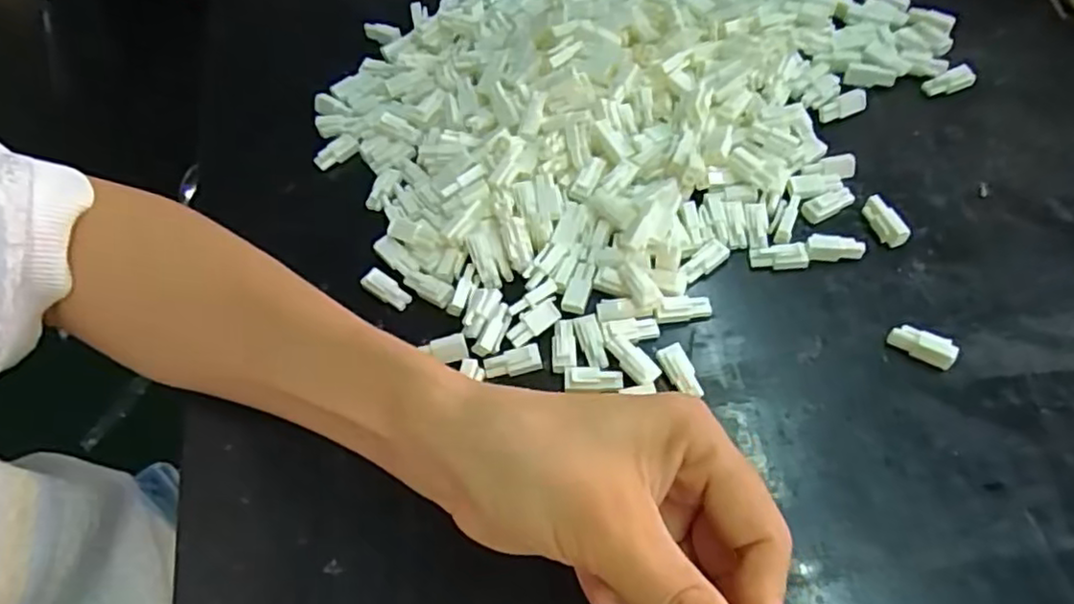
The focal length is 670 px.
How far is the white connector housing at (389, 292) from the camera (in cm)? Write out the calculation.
Edge pixels: (365, 274), (407, 305)
True size ≈ 2.5 cm
Apparent size = √((407 − 365)² + (305 − 274)²) = 52 px
Depth = focal length × true size ÷ apparent size = 670 × 2.5 ÷ 52 = 32.2 cm
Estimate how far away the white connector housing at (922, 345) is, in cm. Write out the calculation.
Edge pixels: (890, 330), (956, 360)
True size ≈ 3.1 cm
Apparent size = √((956 − 890)² + (360 − 330)²) = 72 px
Depth = focal length × true size ÷ apparent size = 670 × 3.1 ÷ 72 = 28.8 cm
